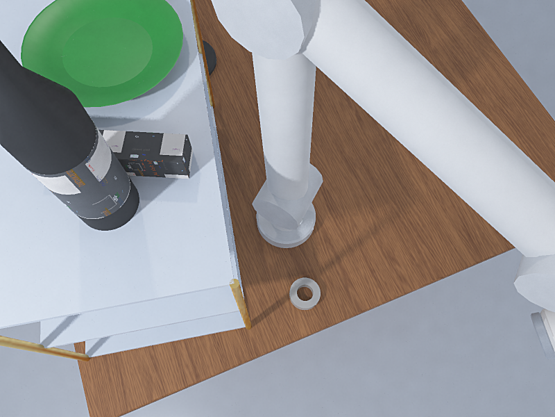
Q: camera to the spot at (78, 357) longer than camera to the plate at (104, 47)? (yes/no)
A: Yes
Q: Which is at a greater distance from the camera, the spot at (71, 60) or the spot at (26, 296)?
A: The spot at (71, 60)
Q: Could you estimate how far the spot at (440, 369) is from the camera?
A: Approx. 146 cm
